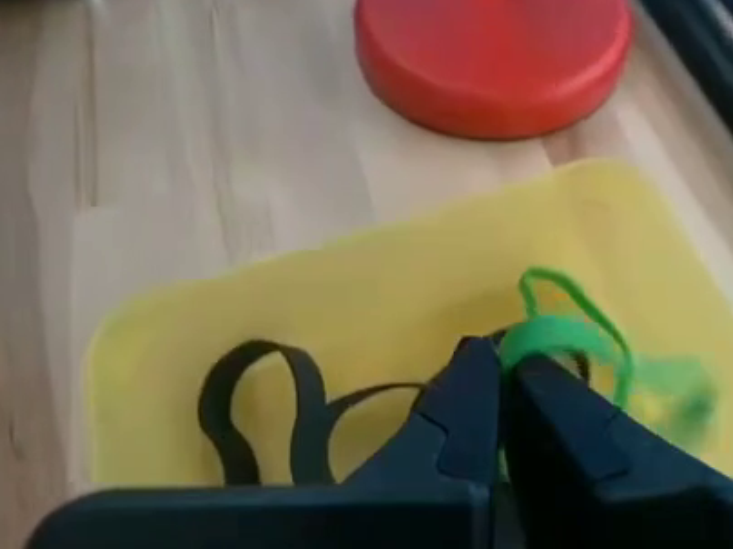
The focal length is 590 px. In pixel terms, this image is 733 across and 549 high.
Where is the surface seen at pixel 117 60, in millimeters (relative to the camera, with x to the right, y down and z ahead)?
(-130, -114, 330)

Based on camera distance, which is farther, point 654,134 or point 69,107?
point 69,107

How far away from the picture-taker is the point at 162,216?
0.279 metres

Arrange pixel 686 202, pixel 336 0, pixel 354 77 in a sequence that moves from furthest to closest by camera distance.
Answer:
pixel 336 0 → pixel 354 77 → pixel 686 202

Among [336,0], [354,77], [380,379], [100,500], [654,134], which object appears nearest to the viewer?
[100,500]

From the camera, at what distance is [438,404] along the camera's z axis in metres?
0.077

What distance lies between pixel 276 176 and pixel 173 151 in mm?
54

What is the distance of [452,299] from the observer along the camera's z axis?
0.238 metres

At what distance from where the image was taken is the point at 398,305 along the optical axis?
0.239 m

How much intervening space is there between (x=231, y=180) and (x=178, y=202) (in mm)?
25

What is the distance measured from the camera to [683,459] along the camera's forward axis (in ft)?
0.193

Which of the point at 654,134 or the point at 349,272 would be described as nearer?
the point at 349,272

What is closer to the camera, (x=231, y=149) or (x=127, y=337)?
(x=127, y=337)

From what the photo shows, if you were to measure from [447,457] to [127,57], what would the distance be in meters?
0.329

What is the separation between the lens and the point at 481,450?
0.064 m

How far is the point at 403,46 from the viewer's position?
282 millimetres

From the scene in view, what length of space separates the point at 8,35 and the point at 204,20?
105 mm

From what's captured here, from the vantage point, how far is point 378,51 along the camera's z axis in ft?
0.934

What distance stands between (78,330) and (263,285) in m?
0.078

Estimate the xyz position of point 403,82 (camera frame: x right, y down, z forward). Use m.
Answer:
(0.018, -0.091, 0.277)

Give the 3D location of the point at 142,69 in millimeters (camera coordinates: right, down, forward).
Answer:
(-115, -108, 325)

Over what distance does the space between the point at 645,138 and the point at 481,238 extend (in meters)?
0.101

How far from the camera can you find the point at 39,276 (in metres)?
0.271
